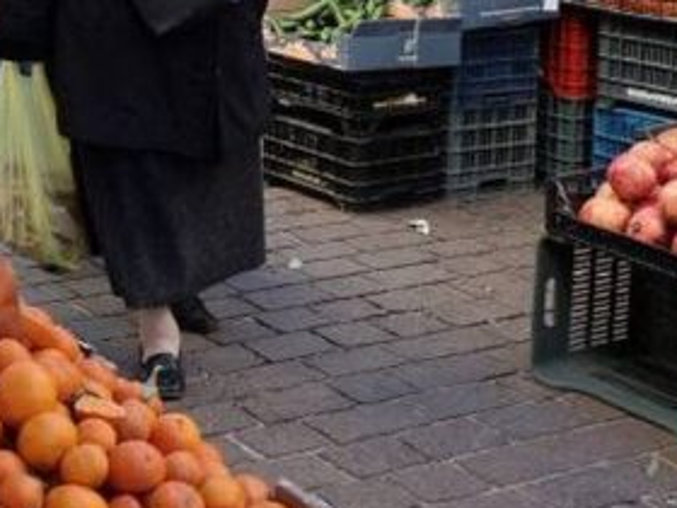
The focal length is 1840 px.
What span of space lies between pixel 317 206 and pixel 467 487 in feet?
9.45

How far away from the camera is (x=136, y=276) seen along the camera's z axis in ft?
16.8

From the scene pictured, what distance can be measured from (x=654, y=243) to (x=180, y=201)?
4.28ft

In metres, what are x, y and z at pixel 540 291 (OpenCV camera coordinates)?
(0.58, 0.11, 5.30)

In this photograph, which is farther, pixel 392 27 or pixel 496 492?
pixel 392 27

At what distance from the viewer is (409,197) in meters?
7.32

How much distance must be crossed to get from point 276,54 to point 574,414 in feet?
8.75

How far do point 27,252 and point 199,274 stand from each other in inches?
50.7

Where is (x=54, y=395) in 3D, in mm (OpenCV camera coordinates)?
(-448, 222, 2913)

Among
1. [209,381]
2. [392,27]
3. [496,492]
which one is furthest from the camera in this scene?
[392,27]

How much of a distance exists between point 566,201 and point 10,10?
5.42 ft

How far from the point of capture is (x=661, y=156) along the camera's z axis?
17.3 feet

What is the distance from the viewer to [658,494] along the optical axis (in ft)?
15.0

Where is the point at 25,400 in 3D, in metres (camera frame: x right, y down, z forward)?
(-0.49, 0.23, 2.88)

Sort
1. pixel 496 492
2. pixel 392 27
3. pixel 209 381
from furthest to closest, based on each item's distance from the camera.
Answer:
1. pixel 392 27
2. pixel 209 381
3. pixel 496 492

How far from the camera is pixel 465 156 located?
739cm

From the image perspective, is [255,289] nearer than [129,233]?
No

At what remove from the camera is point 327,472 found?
15.5 ft

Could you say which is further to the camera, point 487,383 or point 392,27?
point 392,27

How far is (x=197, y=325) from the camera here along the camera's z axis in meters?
5.83

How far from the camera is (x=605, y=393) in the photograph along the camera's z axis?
17.0ft

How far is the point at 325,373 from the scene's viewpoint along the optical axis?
546 centimetres

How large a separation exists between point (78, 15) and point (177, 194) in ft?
1.91
